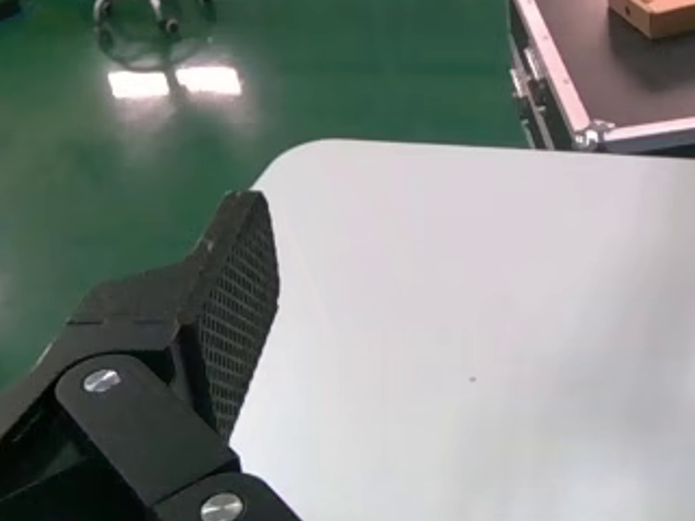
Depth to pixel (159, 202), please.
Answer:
approx. 2.37 metres
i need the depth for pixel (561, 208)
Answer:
approx. 0.77 metres
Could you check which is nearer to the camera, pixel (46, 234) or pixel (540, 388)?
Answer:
pixel (540, 388)
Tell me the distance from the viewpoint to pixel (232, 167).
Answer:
approx. 2.45 metres
